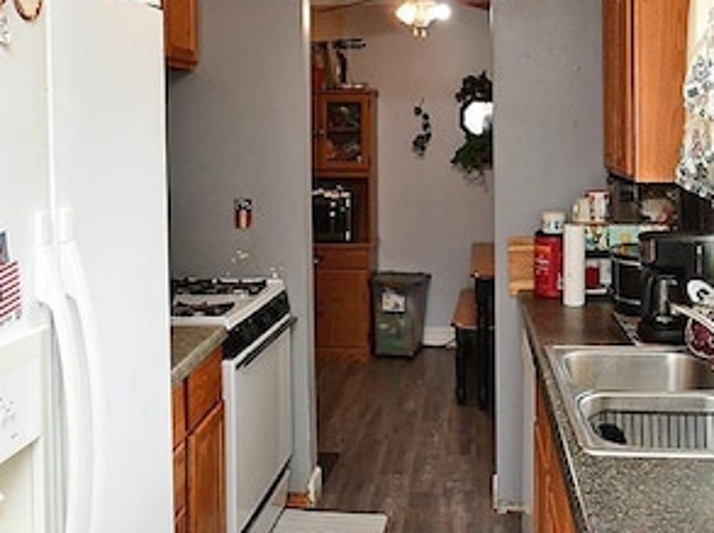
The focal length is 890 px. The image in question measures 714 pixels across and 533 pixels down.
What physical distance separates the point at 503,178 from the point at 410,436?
174 cm

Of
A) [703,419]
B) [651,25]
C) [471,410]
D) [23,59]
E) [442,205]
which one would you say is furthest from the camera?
[442,205]

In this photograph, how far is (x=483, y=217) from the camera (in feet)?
22.2

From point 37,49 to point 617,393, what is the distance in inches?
60.2

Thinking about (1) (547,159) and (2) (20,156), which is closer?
(2) (20,156)

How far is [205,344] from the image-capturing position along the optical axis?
9.20 feet

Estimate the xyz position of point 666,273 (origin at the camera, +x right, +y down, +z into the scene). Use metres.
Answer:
(0.95, 0.02, 2.66)

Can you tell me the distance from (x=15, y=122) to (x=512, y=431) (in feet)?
8.98

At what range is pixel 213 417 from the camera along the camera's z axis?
115 inches

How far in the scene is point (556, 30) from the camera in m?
3.55

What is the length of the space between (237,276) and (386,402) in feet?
6.17

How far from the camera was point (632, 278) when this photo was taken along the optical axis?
295 cm

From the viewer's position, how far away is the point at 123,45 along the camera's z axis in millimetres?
1723

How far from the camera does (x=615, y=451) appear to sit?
1721 millimetres

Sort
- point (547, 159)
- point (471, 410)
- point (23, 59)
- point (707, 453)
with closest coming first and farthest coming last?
point (23, 59)
point (707, 453)
point (547, 159)
point (471, 410)

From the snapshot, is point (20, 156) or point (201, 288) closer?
point (20, 156)

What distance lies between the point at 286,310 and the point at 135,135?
205 centimetres

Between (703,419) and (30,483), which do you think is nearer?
(30,483)

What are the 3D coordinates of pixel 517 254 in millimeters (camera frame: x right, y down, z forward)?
(646, -51, 3524)

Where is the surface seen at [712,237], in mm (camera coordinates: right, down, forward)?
(1109, -90, 2678)

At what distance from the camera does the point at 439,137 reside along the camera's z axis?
6.82 m

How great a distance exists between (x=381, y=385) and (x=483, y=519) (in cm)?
219

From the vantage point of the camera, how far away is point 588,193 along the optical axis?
352cm
